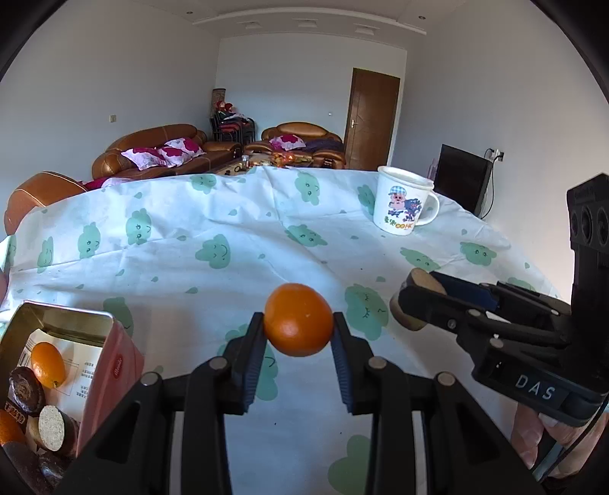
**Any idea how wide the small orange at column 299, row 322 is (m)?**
approximately 0.032 metres

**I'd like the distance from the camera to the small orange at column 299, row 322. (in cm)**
approximately 10.0 centimetres

